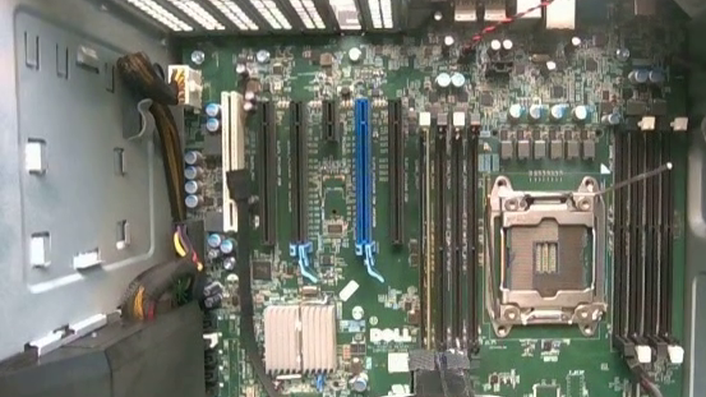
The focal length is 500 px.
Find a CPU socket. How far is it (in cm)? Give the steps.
Position in the image: (545, 235)
Opposite edges: (545, 192), (545, 324)
Size in the image = 324 - 192 = 132 px
Actual size ≈ 8.5 cm
Depth = focal length × actual size / size in the image = 500 × 8.5 / 132 = 32.2 cm
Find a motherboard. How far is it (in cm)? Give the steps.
Position in the image: (435, 169)
Opposite edges: (204, 221), (684, 215)
Size in the image = √((684 - 204)² + (221 - 215)²) = 480 px
Actual size ≈ 31.0 cm
Depth = focal length × actual size / size in the image = 500 × 31.0 / 480 = 32.3 cm
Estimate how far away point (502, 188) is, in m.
0.323
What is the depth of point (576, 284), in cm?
32.3
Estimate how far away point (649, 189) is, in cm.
32.0
